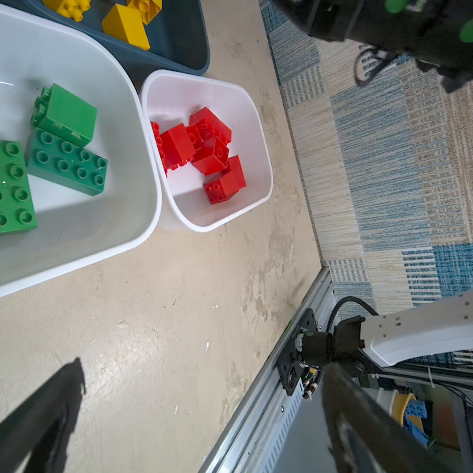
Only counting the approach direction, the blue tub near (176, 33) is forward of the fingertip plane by 38 cm.
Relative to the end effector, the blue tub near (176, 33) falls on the left.
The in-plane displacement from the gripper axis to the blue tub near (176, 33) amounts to 3 cm left and 15 cm up.
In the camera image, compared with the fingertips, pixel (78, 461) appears lower.
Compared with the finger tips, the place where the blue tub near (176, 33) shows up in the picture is higher.
